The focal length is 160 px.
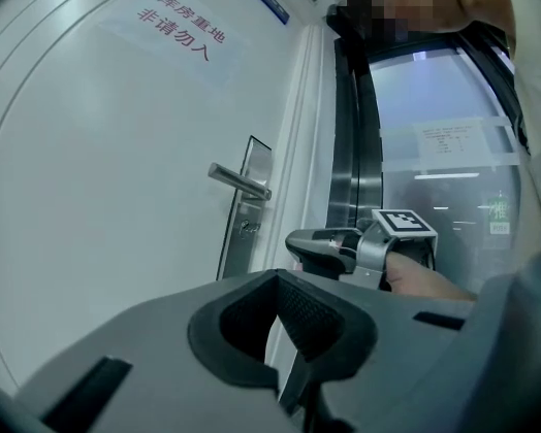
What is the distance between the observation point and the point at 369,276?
133 millimetres

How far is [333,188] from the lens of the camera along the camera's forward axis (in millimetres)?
592

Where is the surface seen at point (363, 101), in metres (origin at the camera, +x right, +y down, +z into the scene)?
(0.516, -0.615, 0.633)

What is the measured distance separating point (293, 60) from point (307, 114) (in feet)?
0.91

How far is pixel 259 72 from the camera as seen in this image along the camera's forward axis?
31.7 centimetres

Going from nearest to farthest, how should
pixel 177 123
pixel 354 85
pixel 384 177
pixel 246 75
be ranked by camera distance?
pixel 177 123 < pixel 246 75 < pixel 384 177 < pixel 354 85

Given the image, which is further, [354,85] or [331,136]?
[354,85]

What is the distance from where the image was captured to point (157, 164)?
20.2 centimetres

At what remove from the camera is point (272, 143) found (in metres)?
0.37

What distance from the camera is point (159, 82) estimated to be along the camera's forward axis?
17.2 cm

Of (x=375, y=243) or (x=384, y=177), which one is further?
(x=384, y=177)

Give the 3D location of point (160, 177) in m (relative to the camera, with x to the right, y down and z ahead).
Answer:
(-0.172, -0.056, 0.208)

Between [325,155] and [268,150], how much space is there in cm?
28.2

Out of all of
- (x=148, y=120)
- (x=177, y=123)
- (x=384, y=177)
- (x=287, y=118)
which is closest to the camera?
(x=148, y=120)

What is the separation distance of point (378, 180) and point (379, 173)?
0.113 feet

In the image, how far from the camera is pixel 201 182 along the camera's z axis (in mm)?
258

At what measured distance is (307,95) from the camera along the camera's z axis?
0.41 meters

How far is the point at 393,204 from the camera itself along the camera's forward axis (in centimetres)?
53.1

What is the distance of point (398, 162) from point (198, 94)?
757 millimetres

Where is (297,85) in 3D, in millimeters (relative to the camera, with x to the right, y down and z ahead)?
(90, -426, 397)

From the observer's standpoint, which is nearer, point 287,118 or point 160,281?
point 160,281

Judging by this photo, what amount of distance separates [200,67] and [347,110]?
0.69 metres

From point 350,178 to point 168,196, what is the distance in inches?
23.90
